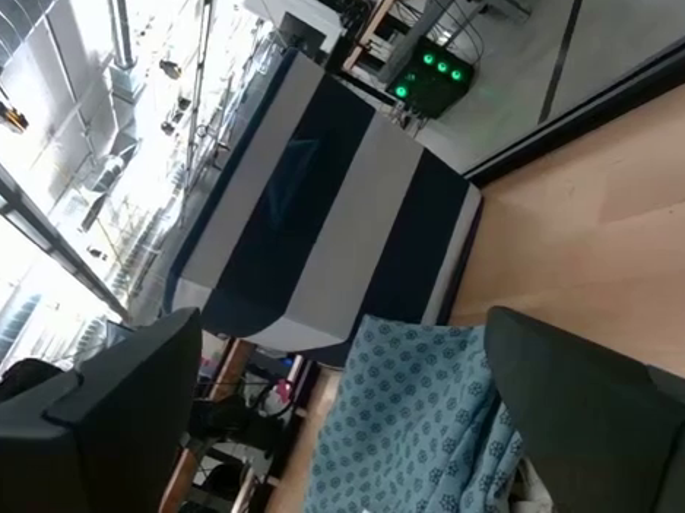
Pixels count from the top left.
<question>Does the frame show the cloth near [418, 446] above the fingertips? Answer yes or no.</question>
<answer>No.</answer>
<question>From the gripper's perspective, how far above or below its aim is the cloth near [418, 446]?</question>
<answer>20.4cm down relative to the gripper axis.</answer>
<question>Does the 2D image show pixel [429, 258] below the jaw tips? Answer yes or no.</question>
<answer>No.</answer>
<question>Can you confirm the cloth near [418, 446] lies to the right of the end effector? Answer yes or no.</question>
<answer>Yes.</answer>
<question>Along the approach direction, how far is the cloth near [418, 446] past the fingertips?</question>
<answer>Close to 18.1cm.</answer>
